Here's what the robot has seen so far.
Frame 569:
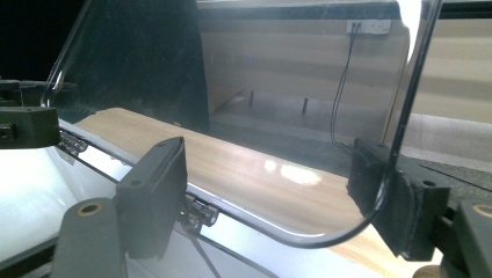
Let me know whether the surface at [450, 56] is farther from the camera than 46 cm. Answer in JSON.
{"result": true}

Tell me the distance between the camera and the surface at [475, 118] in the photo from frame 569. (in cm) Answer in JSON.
{"result_cm": 102.3}

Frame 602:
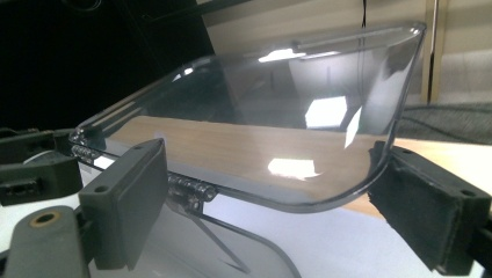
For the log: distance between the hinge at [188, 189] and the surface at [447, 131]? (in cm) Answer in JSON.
{"result_cm": 129.5}

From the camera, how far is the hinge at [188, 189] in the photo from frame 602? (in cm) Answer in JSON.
{"result_cm": 9.1}

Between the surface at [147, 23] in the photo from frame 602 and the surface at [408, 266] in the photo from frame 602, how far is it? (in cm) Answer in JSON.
{"result_cm": 137.5}

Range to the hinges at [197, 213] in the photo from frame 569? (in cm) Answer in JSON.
{"result_cm": 8.5}

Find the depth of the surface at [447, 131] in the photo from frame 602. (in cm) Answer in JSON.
{"result_cm": 104.8}

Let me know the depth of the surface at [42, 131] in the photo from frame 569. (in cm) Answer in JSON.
{"result_cm": 14.8}

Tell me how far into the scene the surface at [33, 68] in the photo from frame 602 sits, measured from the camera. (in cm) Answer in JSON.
{"result_cm": 103.6}

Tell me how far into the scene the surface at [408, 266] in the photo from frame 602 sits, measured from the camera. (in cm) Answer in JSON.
{"result_cm": 13.6}

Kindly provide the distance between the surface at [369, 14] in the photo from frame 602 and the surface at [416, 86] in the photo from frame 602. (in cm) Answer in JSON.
{"result_cm": 53.5}

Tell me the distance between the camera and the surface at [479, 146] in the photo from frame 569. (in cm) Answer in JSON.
{"result_cm": 127.1}

